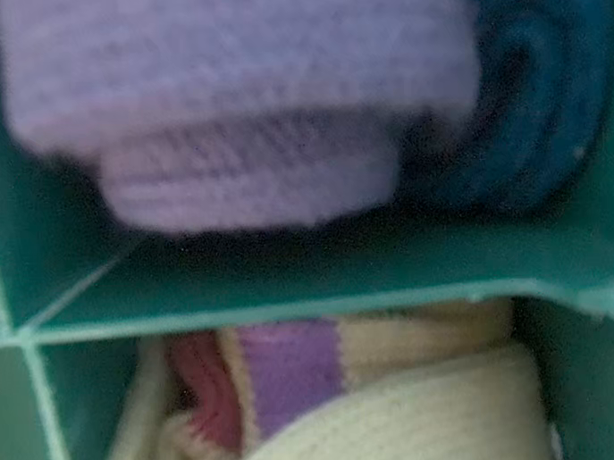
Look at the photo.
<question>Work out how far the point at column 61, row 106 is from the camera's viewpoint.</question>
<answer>53 mm</answer>
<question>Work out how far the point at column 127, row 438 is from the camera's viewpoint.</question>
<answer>68 mm</answer>
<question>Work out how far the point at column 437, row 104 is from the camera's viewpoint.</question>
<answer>52 mm</answer>
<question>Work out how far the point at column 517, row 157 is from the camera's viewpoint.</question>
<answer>63 mm</answer>
